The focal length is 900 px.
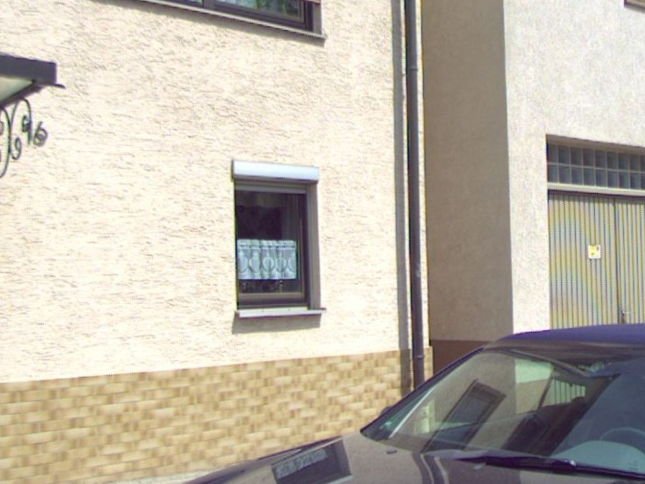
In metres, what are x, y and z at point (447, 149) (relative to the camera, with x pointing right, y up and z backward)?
(1.28, 0.91, -9.24)

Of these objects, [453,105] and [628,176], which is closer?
[453,105]

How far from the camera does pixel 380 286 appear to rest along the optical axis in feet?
25.1

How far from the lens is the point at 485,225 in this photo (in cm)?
883

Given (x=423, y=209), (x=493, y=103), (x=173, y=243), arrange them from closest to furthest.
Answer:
(x=173, y=243), (x=493, y=103), (x=423, y=209)

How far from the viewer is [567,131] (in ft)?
29.9

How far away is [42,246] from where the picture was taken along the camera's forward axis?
5.93 meters

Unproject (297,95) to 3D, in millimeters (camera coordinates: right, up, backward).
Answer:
(-178, 1107, -7205)

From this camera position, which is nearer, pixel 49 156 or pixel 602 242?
pixel 49 156

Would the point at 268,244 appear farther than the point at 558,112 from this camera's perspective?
No

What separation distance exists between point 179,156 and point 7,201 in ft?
4.11

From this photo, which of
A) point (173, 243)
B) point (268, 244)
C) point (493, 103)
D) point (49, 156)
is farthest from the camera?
point (493, 103)

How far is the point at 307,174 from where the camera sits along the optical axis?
7210 millimetres

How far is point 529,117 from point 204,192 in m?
3.66

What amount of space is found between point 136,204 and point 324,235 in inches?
64.2

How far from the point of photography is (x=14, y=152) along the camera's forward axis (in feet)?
19.3

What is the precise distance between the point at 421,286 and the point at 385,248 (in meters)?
1.90

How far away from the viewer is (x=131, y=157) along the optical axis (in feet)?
20.9

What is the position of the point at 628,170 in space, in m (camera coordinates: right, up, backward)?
(3.45, 0.77, -10.01)

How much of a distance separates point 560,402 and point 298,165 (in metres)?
3.21

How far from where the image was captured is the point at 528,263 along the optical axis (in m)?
8.66

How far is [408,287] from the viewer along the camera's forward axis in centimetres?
782

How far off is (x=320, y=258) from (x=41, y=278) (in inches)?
88.1
